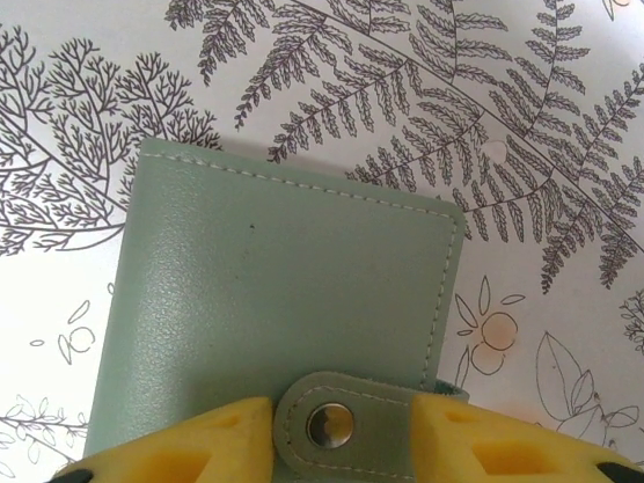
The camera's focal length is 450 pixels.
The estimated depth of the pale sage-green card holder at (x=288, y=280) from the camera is 4 inches.
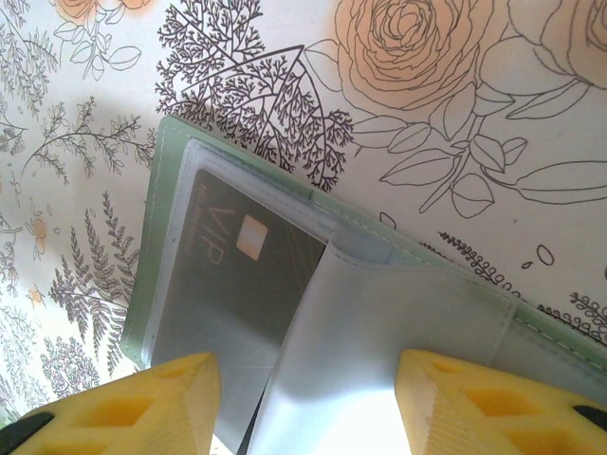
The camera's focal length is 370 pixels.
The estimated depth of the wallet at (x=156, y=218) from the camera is 5 inches.
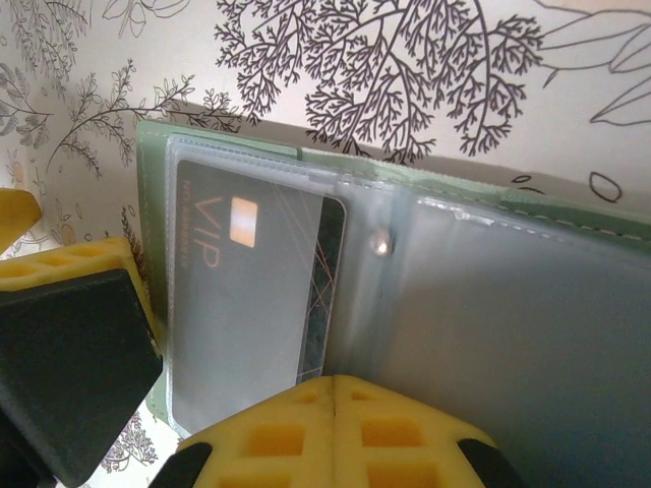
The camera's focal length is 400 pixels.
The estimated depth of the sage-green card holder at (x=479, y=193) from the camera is 3 inches.
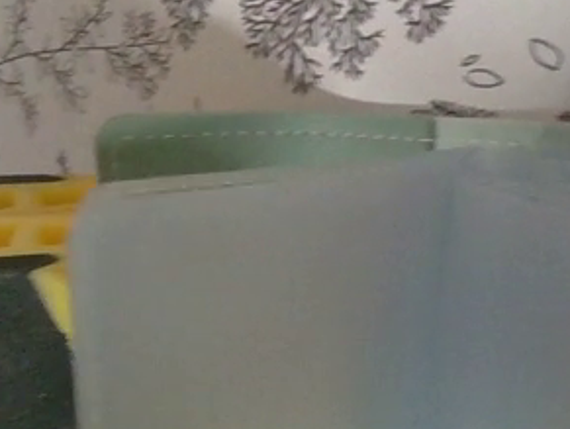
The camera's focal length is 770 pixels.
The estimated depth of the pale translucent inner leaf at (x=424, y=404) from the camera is 4 inches.
